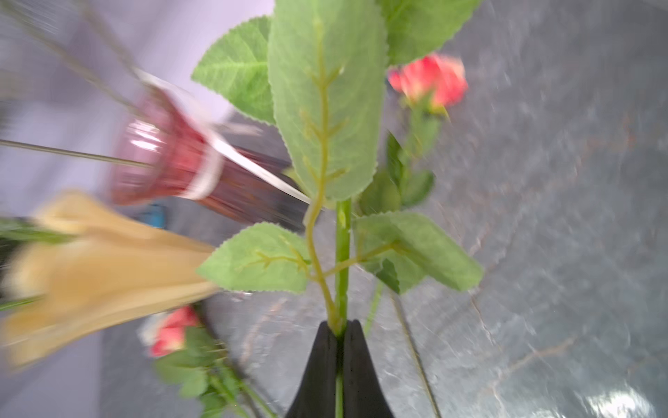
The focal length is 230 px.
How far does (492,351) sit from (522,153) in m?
0.187

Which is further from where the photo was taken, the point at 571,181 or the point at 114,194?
the point at 571,181

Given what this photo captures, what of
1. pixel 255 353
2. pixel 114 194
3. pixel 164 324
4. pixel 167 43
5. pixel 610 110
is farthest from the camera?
pixel 167 43

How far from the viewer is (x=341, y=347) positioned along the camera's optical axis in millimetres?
81

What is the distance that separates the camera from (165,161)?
18.3cm

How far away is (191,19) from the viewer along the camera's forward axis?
0.398 meters

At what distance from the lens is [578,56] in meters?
0.240

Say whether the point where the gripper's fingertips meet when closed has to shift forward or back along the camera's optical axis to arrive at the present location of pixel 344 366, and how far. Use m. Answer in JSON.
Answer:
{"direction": "back", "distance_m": 0.024}

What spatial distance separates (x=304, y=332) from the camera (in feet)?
1.054

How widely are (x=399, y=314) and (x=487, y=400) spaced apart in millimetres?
99

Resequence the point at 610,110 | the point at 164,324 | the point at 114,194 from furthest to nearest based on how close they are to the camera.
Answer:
the point at 164,324
the point at 610,110
the point at 114,194

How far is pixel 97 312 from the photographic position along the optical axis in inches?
8.08

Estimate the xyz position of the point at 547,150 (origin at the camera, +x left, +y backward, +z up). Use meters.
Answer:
(-0.214, -0.235, 0.049)

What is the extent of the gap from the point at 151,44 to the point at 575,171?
0.617m

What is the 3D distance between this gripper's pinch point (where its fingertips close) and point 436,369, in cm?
20.7

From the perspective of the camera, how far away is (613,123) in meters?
0.216

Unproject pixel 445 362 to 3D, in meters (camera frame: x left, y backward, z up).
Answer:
(-0.111, -0.237, -0.150)

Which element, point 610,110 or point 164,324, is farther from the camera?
point 164,324

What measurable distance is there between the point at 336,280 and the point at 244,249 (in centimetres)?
3.6

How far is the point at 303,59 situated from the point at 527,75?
0.312 meters

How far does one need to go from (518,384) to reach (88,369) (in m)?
0.909

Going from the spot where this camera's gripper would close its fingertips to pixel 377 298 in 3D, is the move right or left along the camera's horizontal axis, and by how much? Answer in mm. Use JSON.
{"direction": "right", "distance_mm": 50}

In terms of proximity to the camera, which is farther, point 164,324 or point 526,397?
point 164,324

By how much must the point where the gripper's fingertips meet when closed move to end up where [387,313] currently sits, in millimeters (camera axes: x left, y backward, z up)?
(-60, -179, -70)

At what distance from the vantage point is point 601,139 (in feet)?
0.714

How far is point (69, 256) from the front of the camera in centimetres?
19.2

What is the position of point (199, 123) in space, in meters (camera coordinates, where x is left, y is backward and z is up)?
(0.118, -0.203, 0.064)
